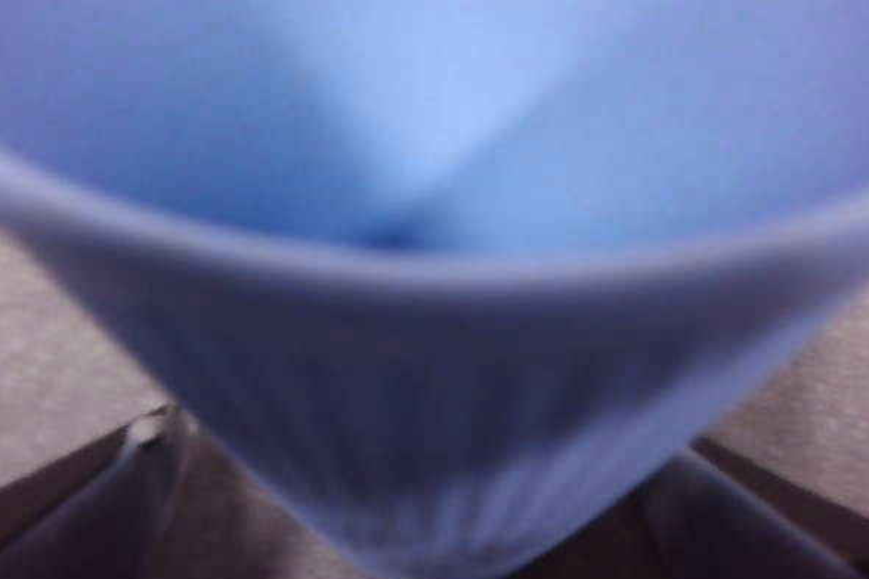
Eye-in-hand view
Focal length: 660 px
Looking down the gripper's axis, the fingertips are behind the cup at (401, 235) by one inch.
